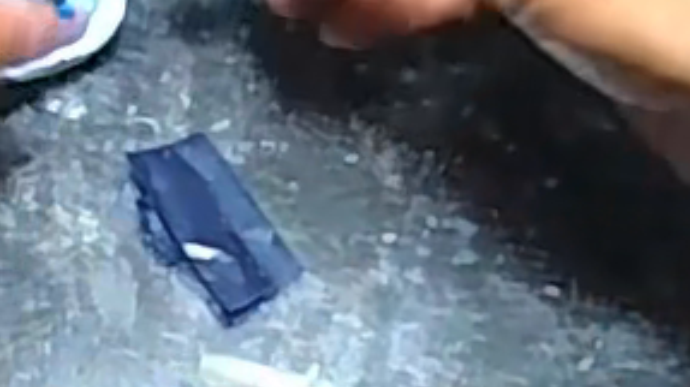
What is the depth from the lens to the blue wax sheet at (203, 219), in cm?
29.5
